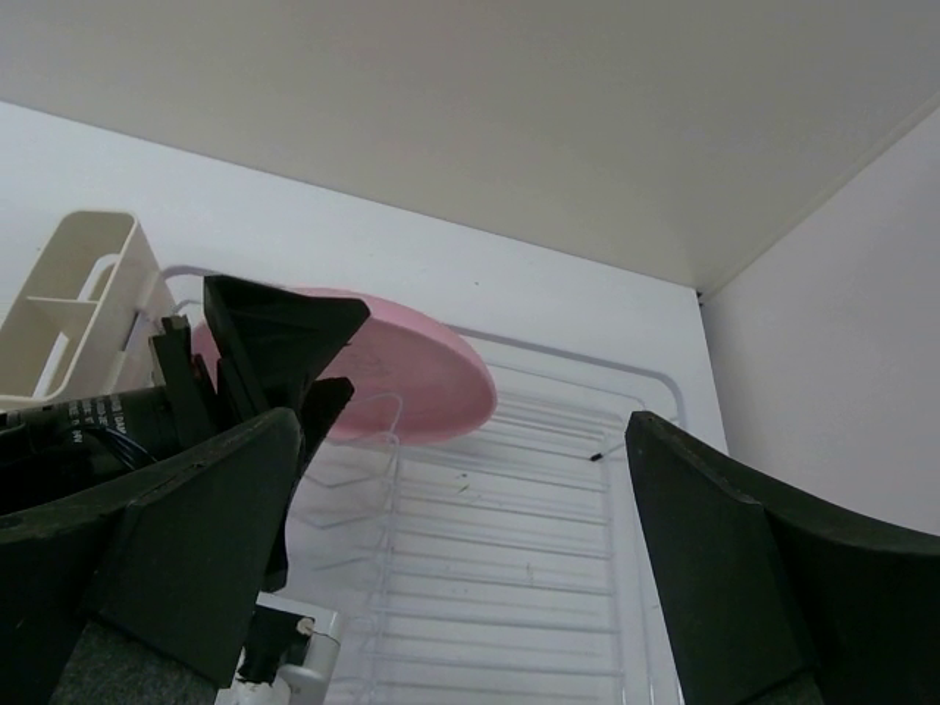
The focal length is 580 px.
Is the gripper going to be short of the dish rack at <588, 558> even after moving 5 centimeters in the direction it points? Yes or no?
yes
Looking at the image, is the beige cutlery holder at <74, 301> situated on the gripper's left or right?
left
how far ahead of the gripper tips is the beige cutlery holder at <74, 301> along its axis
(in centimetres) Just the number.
14.1
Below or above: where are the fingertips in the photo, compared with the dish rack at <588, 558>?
above
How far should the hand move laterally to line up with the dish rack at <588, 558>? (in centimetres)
9.5 to the right
